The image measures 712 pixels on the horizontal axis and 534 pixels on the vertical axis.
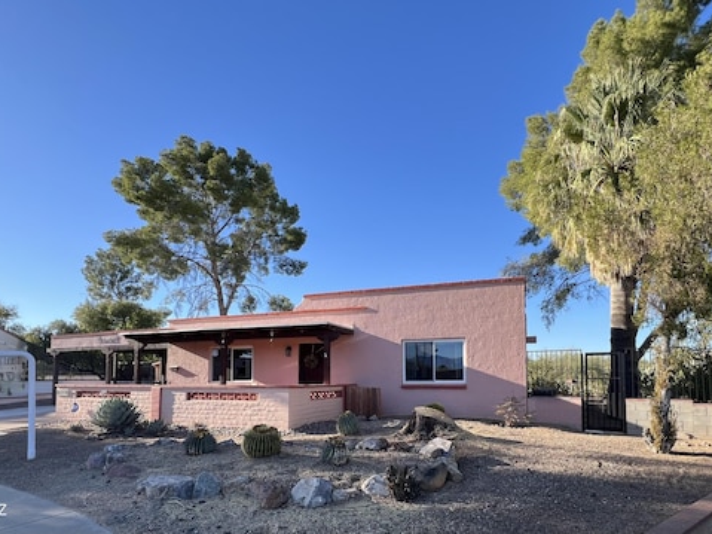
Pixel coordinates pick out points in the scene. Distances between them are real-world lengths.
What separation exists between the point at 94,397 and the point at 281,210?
1391 centimetres

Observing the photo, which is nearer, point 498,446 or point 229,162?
point 498,446

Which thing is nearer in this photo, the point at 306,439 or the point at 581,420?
the point at 306,439

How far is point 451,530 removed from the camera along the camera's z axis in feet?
19.0

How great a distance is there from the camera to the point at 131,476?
889 cm

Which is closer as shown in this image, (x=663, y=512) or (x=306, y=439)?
(x=663, y=512)

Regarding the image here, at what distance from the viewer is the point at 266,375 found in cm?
1955

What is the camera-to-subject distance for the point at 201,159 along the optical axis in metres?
28.4

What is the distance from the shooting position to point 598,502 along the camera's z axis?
679cm

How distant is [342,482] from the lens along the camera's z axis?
7.64 meters

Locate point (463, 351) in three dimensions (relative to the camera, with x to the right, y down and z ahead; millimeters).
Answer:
(3066, 2426, 16321)

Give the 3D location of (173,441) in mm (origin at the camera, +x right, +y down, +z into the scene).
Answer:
(-3791, 3613, 12025)

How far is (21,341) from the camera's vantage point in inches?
1284

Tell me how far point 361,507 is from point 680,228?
602 centimetres

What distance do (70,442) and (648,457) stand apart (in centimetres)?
1185

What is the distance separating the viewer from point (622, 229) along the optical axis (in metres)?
9.54

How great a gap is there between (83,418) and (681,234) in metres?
17.2

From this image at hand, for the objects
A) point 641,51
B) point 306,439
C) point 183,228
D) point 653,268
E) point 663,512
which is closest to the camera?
point 663,512

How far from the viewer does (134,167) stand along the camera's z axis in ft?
90.1

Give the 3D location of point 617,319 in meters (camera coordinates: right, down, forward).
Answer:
(7.18, 1.43, 15.53)

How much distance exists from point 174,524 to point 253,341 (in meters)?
13.4

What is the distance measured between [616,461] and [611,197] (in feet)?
15.2

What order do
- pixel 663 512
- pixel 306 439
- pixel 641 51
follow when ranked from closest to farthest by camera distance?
pixel 663 512 → pixel 306 439 → pixel 641 51
